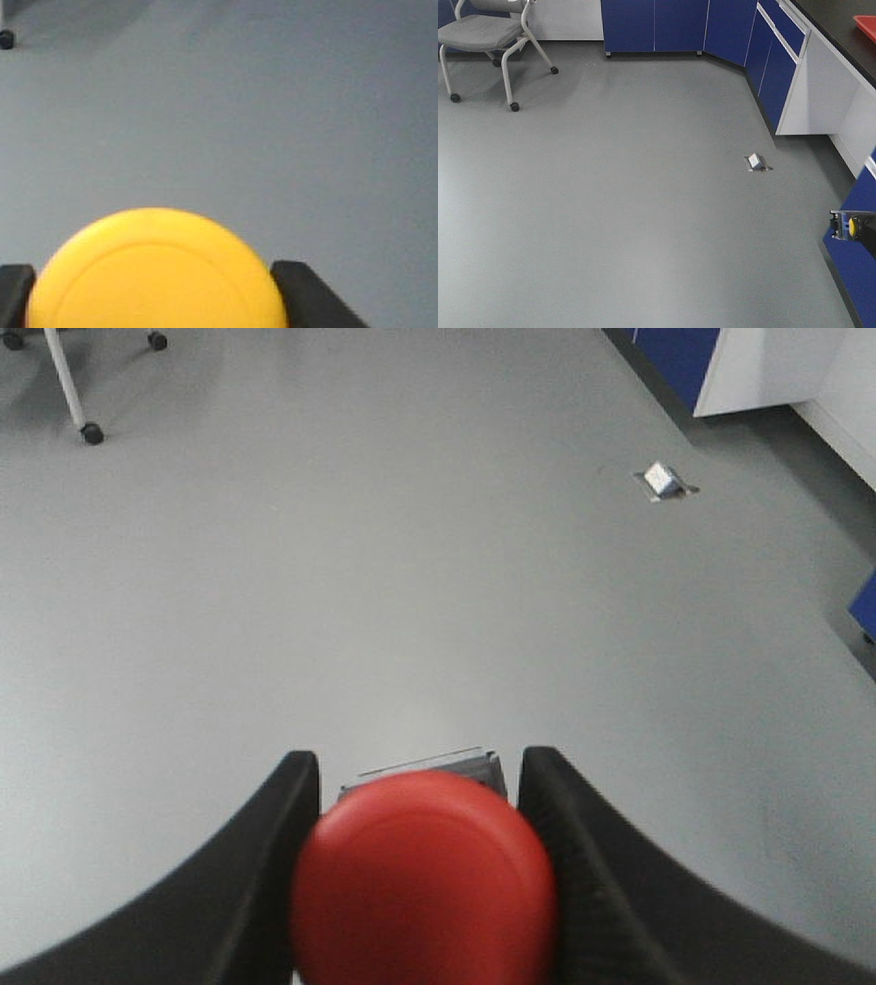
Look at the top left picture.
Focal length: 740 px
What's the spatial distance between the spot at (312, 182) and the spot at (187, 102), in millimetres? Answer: ~435mm
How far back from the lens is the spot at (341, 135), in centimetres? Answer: ~184.6cm
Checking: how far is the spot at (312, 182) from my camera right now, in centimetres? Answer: ~170.9cm
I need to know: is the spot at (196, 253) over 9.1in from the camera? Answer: no
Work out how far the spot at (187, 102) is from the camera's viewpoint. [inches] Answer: ~77.1in
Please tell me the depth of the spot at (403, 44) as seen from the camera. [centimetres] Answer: ~218.3cm
